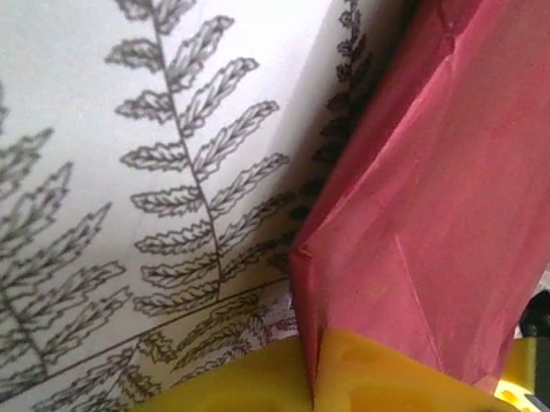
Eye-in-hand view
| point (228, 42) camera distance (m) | 0.052 |
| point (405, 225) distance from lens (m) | 0.095 |
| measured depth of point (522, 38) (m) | 0.093 |
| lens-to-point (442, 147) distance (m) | 0.090 |
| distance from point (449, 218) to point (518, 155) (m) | 0.035 |
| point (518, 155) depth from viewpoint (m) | 0.132 |
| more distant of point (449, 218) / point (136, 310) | point (449, 218) |
